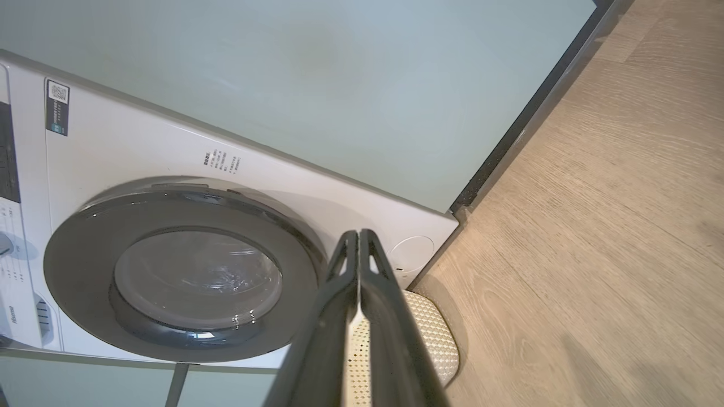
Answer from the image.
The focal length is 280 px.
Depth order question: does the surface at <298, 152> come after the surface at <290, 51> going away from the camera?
yes
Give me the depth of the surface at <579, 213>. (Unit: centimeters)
~43.3 cm
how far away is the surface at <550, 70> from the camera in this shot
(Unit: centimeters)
~45.8 cm
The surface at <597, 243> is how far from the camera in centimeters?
~39.9 cm
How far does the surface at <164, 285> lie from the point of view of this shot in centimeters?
~52.3 cm
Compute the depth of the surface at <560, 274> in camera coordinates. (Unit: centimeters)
~42.9 cm
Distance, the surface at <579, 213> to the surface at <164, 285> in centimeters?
~74.9 cm
